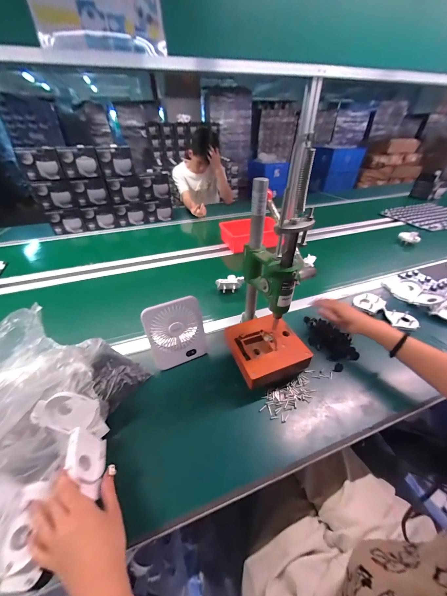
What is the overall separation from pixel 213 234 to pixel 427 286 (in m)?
1.076

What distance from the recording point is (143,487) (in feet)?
1.272

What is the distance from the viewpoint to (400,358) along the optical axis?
17.66 inches

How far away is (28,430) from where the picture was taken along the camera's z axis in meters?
0.376

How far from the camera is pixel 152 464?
421 millimetres

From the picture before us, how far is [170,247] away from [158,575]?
1386 mm

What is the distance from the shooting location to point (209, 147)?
4.276 feet

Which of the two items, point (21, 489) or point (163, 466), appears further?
point (163, 466)

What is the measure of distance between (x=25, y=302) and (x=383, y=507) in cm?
116.3

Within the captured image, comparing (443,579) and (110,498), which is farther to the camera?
(110,498)

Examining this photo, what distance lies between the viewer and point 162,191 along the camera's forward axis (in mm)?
1267

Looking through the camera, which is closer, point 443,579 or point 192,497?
point 443,579

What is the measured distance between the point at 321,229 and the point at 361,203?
2.704 ft

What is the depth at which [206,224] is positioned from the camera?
53.08 inches

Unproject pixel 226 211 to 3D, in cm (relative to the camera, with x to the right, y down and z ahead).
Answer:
(1.9, -59.1, 145.7)

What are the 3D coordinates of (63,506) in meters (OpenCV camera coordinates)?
(-0.218, 0.283, 0.289)

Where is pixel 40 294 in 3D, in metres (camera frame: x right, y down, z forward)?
(-0.693, -0.013, 0.803)

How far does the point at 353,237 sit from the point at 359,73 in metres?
0.679

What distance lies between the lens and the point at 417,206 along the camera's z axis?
129.9cm

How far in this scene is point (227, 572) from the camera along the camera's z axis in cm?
41.4

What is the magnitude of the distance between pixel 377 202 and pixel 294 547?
2080 mm

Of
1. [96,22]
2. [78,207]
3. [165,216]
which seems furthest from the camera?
[165,216]

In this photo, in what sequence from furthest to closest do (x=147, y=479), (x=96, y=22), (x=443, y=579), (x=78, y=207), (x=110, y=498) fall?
(x=78, y=207), (x=96, y=22), (x=147, y=479), (x=110, y=498), (x=443, y=579)
